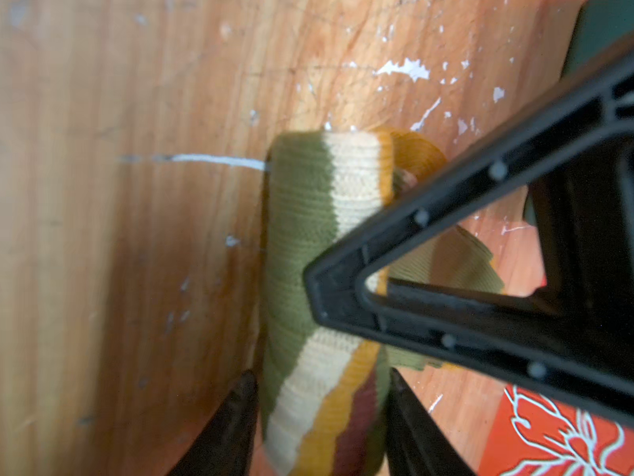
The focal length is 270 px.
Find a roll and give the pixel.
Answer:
(298,206)

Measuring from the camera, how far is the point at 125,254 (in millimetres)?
63

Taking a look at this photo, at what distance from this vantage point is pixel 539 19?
19.4cm

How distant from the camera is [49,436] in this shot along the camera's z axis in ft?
0.206

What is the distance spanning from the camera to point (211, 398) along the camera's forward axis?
89 millimetres

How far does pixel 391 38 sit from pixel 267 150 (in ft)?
0.224

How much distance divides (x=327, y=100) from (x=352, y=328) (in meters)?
0.068

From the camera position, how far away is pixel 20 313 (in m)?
0.054

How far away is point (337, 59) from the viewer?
8.7cm

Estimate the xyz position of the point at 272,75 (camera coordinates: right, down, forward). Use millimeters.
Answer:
(-13, -43, 74)

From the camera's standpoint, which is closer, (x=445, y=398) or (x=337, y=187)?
(x=337, y=187)

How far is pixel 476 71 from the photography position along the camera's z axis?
0.151m

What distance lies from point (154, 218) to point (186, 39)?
39 millimetres

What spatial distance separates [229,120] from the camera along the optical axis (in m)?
0.070

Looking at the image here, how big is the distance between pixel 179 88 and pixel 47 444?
0.082 m

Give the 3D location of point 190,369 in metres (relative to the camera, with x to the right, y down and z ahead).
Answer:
(-0.038, 0.037, 0.082)

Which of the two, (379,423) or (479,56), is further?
(479,56)

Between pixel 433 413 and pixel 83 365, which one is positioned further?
pixel 433 413
